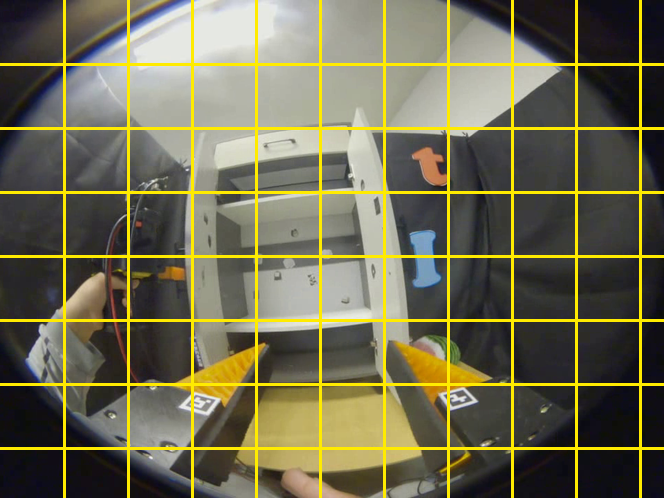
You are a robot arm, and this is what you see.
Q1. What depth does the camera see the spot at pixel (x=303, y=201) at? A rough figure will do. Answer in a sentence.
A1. The depth of the spot at pixel (x=303, y=201) is 74 cm.

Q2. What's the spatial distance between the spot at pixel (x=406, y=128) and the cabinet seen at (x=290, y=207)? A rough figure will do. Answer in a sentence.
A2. The distance separating the spot at pixel (x=406, y=128) and the cabinet seen at (x=290, y=207) is roughly 199 cm.

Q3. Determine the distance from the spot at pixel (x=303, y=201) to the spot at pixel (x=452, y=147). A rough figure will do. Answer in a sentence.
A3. The segment joining the spot at pixel (x=303, y=201) and the spot at pixel (x=452, y=147) has a length of 104 cm.

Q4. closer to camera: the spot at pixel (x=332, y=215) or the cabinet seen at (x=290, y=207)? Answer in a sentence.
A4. Between the cabinet seen at (x=290, y=207) and the spot at pixel (x=332, y=215), the nearer to the camera turns out to be the cabinet seen at (x=290, y=207).

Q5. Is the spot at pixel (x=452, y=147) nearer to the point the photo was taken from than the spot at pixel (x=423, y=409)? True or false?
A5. false

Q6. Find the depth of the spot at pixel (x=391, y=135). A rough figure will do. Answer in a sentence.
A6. The distance between the lens and the spot at pixel (x=391, y=135) is 113 cm.

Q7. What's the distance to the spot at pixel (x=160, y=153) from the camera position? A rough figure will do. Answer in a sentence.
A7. The spot at pixel (x=160, y=153) appears at a camera distance of 80 cm.

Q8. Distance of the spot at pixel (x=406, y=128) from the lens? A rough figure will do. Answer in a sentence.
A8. The camera depth at the spot at pixel (x=406, y=128) is 196 cm.

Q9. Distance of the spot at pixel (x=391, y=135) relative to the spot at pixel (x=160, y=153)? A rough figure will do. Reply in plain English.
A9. Straight-line distance, the spot at pixel (x=160, y=153) to the spot at pixel (x=391, y=135): 131 cm.

